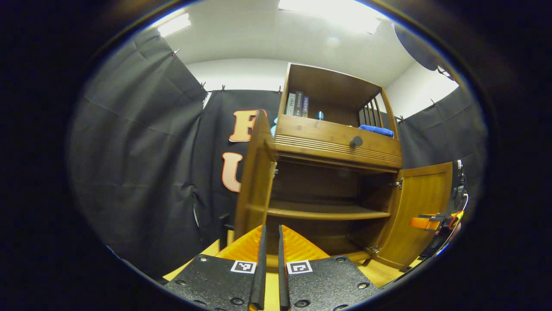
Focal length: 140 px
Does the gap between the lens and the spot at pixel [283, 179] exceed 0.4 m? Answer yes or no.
No.
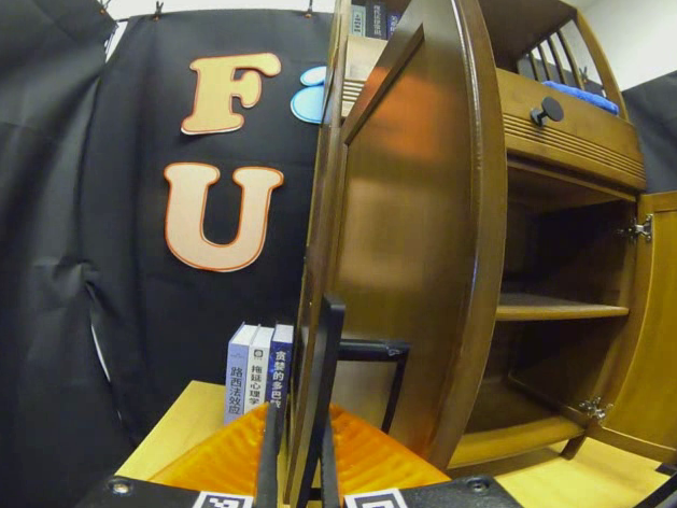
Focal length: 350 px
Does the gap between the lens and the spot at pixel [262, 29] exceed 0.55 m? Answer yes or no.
No.
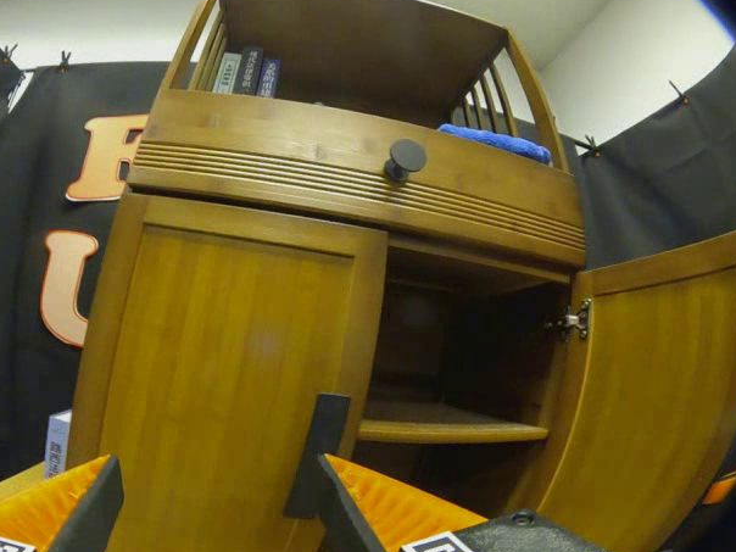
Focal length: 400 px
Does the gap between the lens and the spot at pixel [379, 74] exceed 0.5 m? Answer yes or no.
Yes.
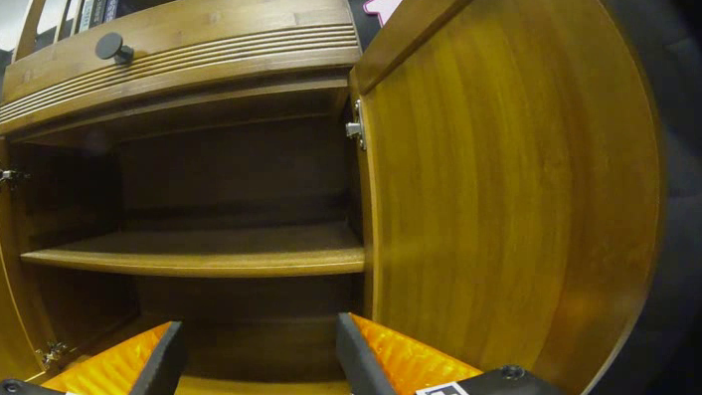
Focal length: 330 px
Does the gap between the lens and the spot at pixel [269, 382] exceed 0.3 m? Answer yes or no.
Yes.
